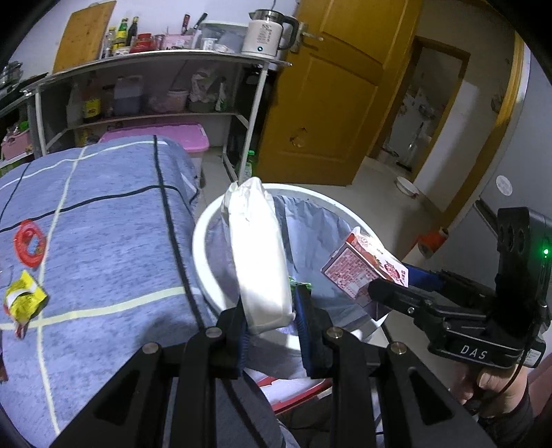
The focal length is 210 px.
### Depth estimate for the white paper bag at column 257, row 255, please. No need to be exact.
Close to 10 cm.

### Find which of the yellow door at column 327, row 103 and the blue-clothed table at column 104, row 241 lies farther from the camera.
That would be the yellow door.

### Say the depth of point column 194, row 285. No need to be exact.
Close to 17 cm.

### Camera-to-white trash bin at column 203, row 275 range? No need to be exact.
18 cm.

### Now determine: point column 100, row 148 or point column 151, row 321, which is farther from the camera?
Probably point column 100, row 148.

